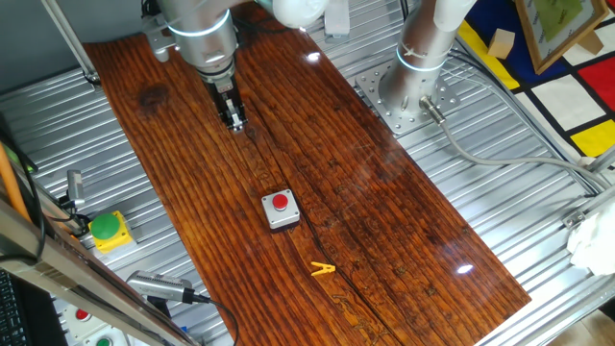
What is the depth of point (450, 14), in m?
0.915
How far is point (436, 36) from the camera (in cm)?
97.8
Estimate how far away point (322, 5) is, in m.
0.629
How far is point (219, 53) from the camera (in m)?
0.716
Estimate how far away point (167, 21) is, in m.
0.665
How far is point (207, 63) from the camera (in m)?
0.725
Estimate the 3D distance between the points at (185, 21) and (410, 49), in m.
0.582
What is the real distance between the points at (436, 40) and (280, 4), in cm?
51.9
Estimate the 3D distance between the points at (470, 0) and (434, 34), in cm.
9.8
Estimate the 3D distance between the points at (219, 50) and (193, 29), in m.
0.062
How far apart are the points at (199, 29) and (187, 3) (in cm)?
4.8
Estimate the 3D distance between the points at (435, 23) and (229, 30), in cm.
47.4
